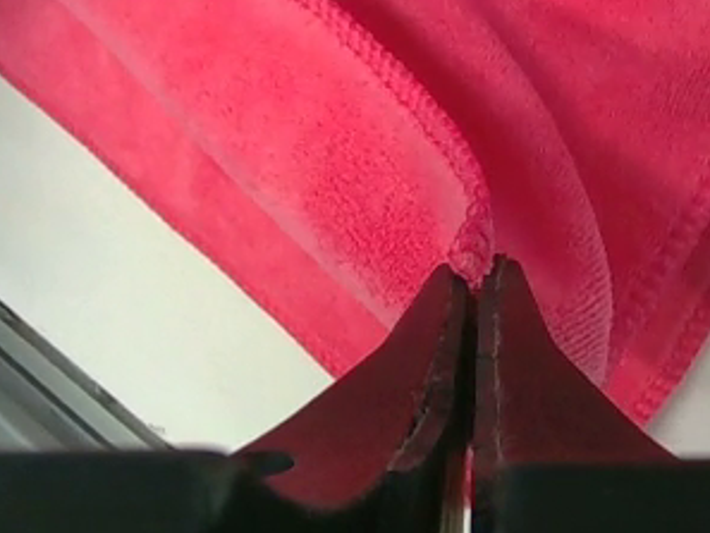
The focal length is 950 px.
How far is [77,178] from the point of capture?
32.7cm

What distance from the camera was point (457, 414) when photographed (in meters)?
0.10

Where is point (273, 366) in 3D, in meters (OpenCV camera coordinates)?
(-0.022, 0.028, 0.284)

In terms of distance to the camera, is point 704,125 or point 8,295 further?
point 8,295

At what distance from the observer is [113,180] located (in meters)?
0.32

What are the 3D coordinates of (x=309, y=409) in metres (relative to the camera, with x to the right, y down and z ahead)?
(-0.004, 0.013, 0.094)

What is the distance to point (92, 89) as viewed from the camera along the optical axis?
30.5 cm

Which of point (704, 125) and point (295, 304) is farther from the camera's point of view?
point (295, 304)

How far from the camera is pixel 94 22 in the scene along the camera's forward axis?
0.877ft

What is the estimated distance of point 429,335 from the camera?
112 mm

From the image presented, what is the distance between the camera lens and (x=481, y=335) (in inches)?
4.42

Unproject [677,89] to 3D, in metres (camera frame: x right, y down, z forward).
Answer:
(0.067, -0.036, 0.187)

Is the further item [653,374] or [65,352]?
[65,352]

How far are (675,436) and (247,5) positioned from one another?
142 mm

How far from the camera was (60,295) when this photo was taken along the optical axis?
13.49 inches

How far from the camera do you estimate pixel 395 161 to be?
20.4cm

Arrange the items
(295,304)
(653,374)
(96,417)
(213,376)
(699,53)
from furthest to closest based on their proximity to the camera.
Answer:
(96,417)
(213,376)
(295,304)
(653,374)
(699,53)

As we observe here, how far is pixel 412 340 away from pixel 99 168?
0.23 meters

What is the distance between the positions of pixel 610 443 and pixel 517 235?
0.394 feet

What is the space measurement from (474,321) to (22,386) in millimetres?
279

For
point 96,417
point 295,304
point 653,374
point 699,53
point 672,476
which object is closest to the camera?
point 672,476

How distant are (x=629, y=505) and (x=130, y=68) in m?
0.25

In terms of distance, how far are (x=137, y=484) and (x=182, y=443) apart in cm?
28.6
